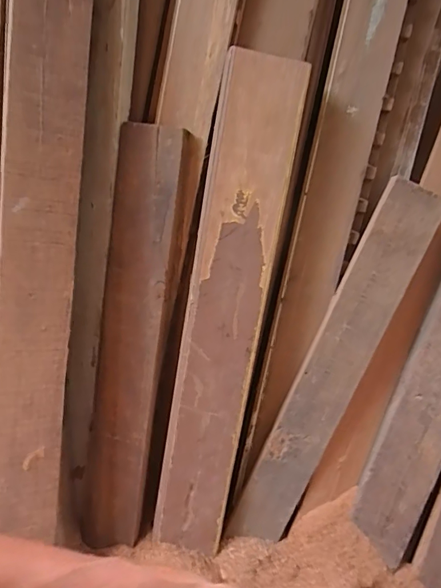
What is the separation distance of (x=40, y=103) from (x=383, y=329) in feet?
2.288

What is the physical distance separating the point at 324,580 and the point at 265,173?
2.525 ft

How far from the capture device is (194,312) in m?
0.768

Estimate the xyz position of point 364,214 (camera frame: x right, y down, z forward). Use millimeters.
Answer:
(266, -147, 814)

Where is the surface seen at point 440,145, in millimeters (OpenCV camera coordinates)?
(420, -284, 844)

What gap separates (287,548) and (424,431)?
362 millimetres

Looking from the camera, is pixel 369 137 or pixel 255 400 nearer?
pixel 369 137

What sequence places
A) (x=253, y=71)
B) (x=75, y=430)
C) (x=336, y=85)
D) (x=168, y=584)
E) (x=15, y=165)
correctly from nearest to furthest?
(x=168, y=584) < (x=15, y=165) < (x=253, y=71) < (x=336, y=85) < (x=75, y=430)

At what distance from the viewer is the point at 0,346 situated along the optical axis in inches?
27.26

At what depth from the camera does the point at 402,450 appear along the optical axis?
0.873 m

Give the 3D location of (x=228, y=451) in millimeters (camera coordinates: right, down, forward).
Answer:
(14, 295, 824)

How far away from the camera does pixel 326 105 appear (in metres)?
0.799

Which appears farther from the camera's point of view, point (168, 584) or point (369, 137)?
point (369, 137)

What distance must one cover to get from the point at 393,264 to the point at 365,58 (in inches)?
14.27

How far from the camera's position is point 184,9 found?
81.9cm

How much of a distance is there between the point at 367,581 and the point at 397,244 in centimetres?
65.5

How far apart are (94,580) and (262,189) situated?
1.934 feet

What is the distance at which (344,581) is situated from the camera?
0.849 m

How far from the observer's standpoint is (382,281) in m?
0.802

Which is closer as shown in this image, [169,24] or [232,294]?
[232,294]

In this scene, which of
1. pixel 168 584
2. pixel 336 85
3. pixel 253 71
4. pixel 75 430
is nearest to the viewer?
pixel 168 584

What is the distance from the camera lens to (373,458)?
0.890 metres

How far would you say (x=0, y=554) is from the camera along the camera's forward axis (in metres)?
0.338
